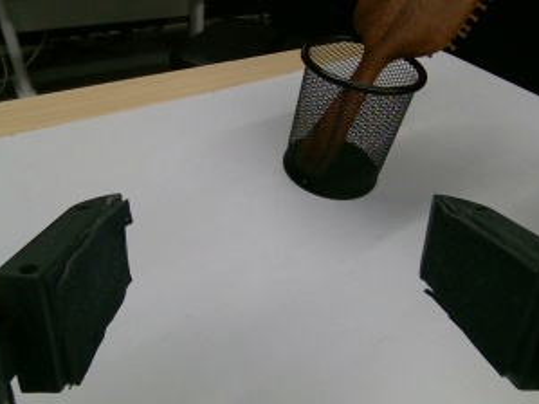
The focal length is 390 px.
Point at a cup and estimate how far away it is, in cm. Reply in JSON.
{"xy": [350, 112], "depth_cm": 26.6}
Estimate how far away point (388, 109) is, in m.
0.26
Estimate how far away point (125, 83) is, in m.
0.45
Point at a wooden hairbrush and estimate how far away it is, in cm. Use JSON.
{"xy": [408, 29], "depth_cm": 27.6}
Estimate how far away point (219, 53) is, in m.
1.01
